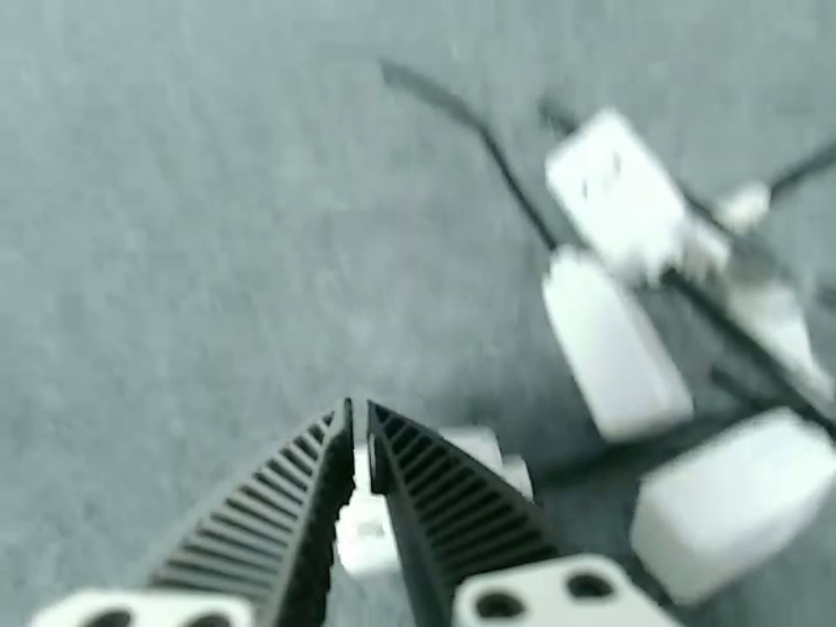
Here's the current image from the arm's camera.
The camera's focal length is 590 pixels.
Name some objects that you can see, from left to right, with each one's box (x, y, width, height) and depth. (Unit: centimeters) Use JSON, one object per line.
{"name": "black cable", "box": [380, 60, 179, 191], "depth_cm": 25.0}
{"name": "white plastic connector", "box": [452, 555, 226, 72], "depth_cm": 7.5}
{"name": "white plastic connector", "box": [543, 247, 151, 195], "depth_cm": 15.9}
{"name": "white plastic connector", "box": [546, 110, 142, 172], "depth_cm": 18.9}
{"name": "white plastic connector", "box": [631, 409, 205, 196], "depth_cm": 14.2}
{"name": "white plastic connector", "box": [679, 217, 54, 65], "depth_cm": 20.0}
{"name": "white plastic connector", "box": [713, 182, 58, 53], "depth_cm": 20.6}
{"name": "white plastic connector", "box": [720, 276, 115, 124], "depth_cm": 18.4}
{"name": "black cable", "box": [769, 140, 67, 62], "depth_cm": 21.0}

